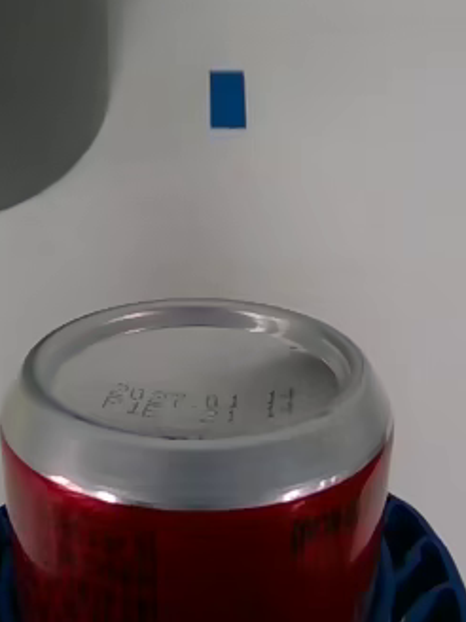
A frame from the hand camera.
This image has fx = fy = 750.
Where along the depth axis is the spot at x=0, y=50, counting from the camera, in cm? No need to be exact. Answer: 25cm
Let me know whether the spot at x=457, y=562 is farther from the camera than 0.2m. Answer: Yes
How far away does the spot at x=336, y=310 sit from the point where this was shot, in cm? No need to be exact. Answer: 35cm
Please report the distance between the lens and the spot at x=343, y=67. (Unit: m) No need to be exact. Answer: 0.40m
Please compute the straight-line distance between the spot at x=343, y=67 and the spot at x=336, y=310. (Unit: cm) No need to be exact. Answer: 14cm
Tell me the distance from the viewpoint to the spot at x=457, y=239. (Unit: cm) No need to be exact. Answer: 37cm
